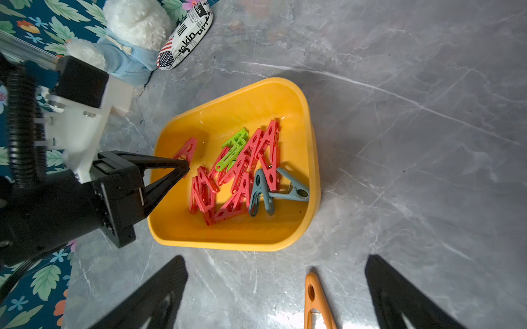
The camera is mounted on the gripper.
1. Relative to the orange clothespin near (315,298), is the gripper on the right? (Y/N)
N
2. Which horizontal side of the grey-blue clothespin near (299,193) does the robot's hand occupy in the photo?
left
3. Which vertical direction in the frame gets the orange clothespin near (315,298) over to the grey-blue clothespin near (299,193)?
up
